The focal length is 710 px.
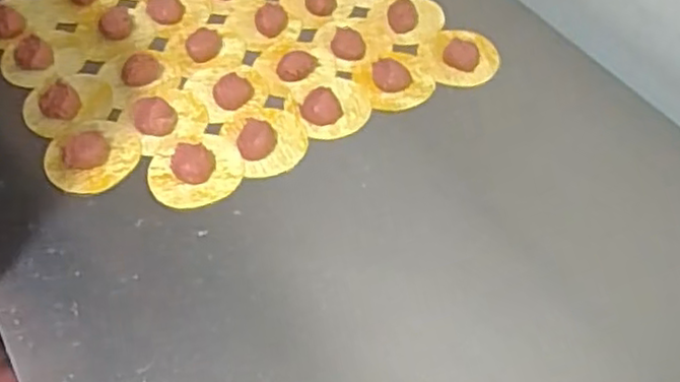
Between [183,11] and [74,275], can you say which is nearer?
[74,275]

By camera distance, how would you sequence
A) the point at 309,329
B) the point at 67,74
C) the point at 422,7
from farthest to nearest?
1. the point at 422,7
2. the point at 67,74
3. the point at 309,329

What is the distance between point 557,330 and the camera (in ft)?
1.806

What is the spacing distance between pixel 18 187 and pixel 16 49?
6.89 inches

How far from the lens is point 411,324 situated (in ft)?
1.808

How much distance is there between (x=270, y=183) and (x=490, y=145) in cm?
20.5

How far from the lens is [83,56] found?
73.3 cm

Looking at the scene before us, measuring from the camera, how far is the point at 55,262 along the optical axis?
1.919 feet

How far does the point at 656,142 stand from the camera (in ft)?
2.098

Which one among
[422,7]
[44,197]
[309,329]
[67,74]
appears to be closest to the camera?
[309,329]

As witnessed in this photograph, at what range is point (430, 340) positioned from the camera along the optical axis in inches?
21.37

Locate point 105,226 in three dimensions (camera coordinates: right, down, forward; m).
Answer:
(-0.200, 0.030, 0.606)

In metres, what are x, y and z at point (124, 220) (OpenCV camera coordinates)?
(-0.185, 0.026, 0.609)

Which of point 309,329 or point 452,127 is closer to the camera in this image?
point 309,329

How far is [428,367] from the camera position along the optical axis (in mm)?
529

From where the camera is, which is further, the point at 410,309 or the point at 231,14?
the point at 231,14

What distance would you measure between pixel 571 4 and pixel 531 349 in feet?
1.379

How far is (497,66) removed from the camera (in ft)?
2.384

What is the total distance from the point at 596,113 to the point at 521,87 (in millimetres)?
74

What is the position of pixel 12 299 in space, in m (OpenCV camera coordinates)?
(-0.261, 0.086, 0.566)

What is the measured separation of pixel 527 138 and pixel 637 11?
7.53 inches

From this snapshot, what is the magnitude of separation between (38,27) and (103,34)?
0.070 m

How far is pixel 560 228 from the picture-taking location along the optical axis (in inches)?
23.84
